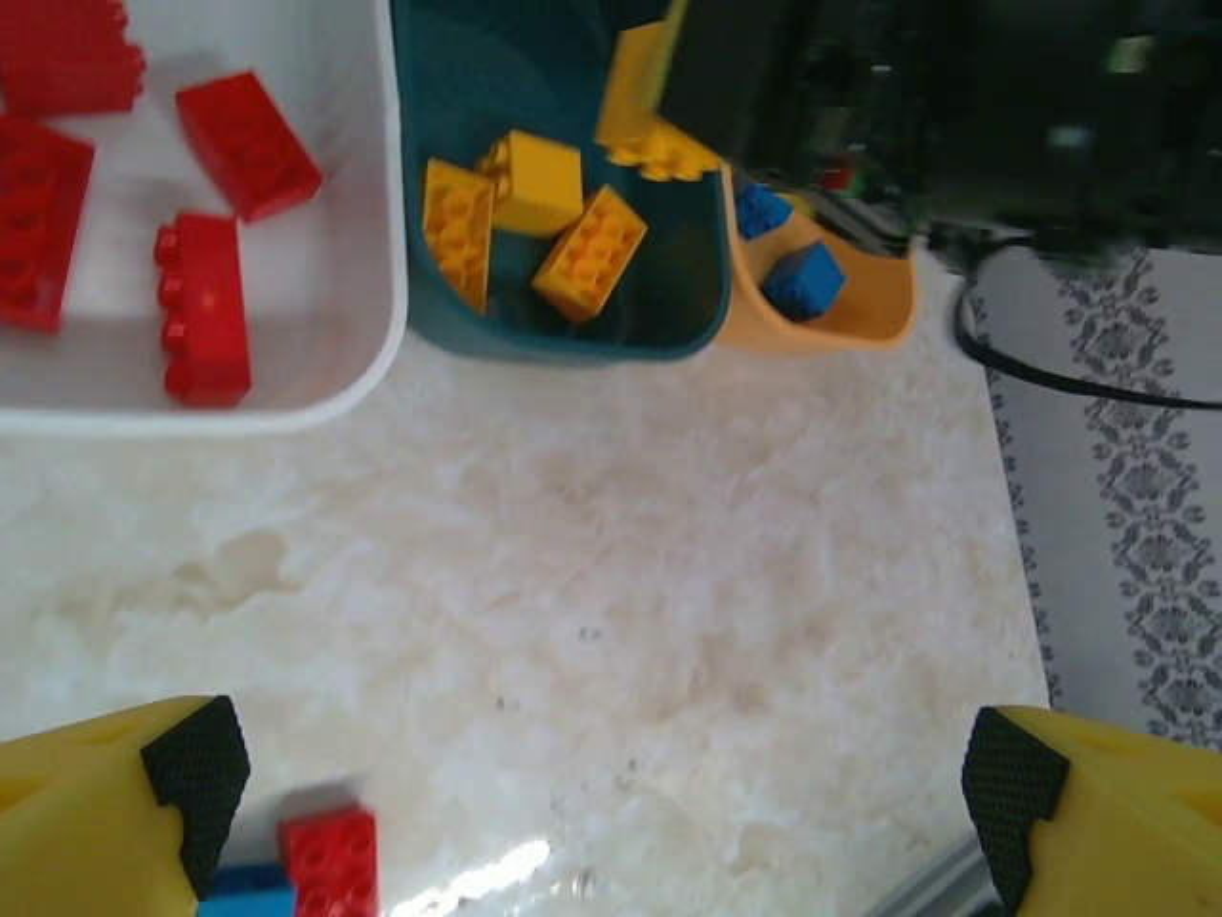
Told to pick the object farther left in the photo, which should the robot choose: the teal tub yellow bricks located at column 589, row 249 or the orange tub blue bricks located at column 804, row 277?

the teal tub yellow bricks

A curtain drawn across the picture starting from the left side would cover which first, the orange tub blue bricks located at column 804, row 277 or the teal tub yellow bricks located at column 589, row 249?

the teal tub yellow bricks

